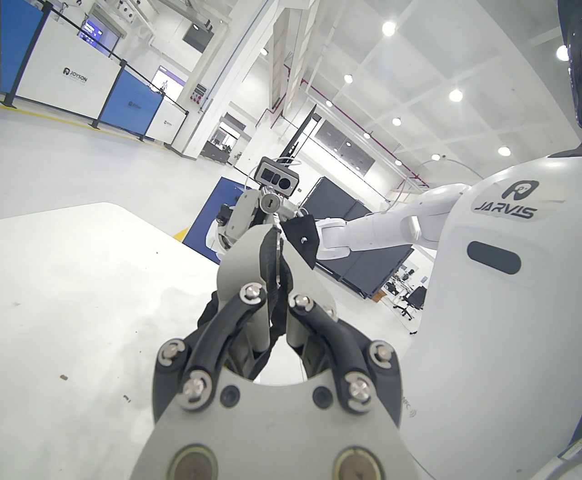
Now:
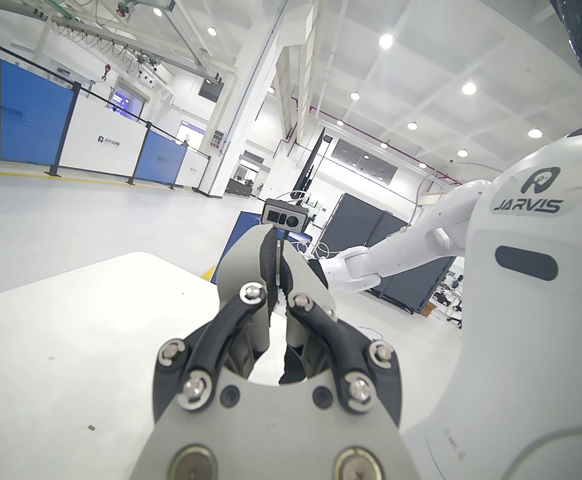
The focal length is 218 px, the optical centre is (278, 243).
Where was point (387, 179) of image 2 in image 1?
[364, 170]
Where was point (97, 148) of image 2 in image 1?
[61, 81]
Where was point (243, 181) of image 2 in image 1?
[220, 145]
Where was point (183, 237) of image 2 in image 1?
[150, 196]
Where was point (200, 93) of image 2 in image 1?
[184, 39]
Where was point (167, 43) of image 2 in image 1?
out of view
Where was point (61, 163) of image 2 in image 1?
[18, 93]
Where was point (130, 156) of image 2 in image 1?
[98, 96]
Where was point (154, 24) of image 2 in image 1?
out of view
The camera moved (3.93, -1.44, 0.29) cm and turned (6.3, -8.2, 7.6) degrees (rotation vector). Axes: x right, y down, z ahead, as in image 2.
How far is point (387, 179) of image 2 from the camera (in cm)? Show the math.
In image 1: (364, 170)
Lens distortion: small
With the camera's turn undone = (364, 170) rotated by (-6.3, 8.2, -7.6) degrees = (389, 179)
Shift in x = 389 - 387 = 2 px, too small to triangulate
Depth by eye ≈ 673.4 cm
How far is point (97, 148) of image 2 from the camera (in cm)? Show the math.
In image 1: (61, 81)
Lens distortion: too large to triangulate
Depth by eye ≈ 299.8 cm
